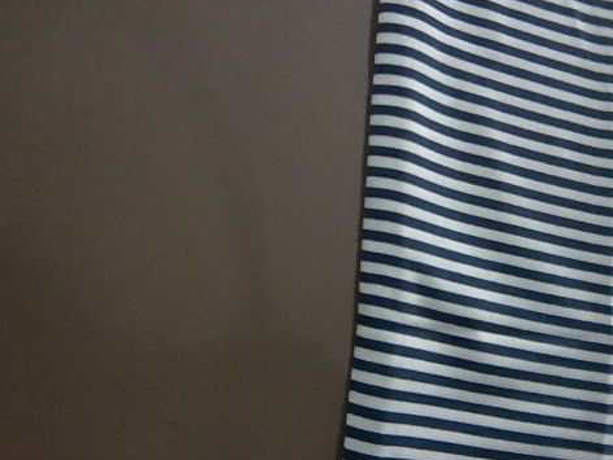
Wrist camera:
The point at x=306, y=319 sits 17.3 cm from the camera.
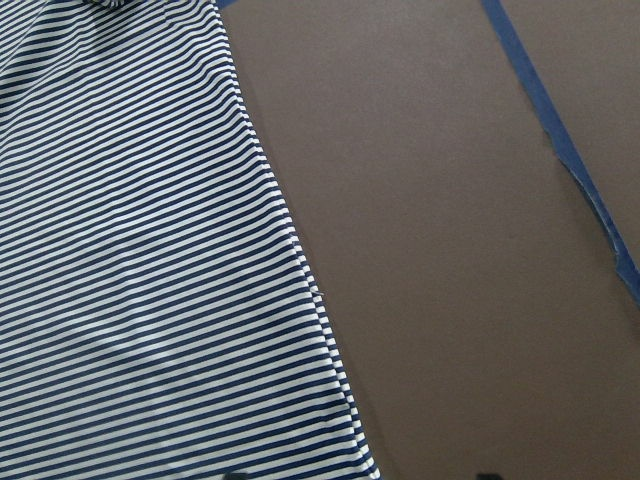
The point at x=419, y=208 sits 26.1 cm from the camera.
